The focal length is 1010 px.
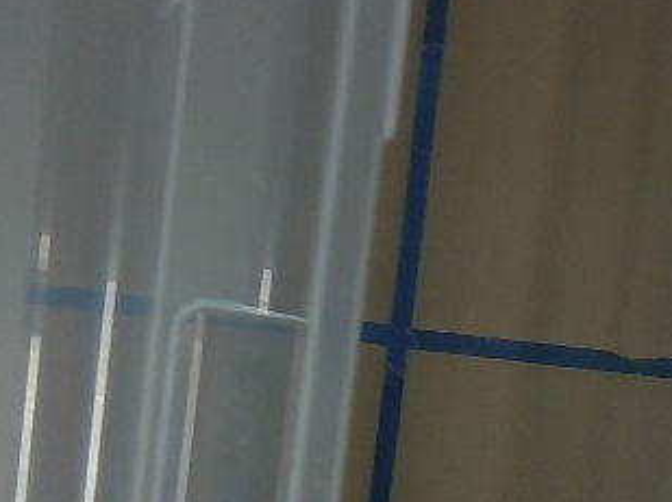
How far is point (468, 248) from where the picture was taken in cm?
47.2

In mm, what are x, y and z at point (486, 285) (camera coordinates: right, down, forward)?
(70, 16, 471)

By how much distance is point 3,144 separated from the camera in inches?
19.34

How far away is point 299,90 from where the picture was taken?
0.479 meters

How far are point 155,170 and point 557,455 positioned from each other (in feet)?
0.752

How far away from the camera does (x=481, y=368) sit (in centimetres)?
47.2

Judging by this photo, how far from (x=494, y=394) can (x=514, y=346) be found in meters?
0.025

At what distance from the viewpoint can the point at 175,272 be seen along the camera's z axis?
485mm

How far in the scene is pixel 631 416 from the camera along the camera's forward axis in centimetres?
46.5

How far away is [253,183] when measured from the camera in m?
0.481

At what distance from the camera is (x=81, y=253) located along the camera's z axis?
0.489m

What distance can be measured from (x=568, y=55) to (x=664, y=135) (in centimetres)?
5.8

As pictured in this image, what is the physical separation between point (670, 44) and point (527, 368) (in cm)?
16.4

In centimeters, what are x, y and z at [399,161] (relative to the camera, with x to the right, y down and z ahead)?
(2.9, -4.1, 47.5)

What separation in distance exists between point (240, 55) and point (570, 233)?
0.562 feet

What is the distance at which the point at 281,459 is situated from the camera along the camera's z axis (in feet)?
1.578

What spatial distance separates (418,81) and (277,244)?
0.099 meters

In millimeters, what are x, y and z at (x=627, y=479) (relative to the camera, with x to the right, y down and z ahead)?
(139, 109, 465)
